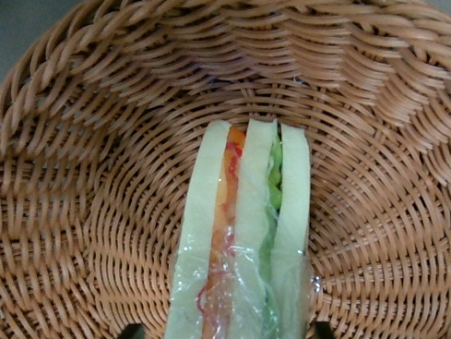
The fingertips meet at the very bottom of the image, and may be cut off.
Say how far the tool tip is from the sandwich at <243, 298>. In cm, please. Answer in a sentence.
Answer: The straight-line distance between the gripper tips and the sandwich at <243, 298> is 4 centimeters.
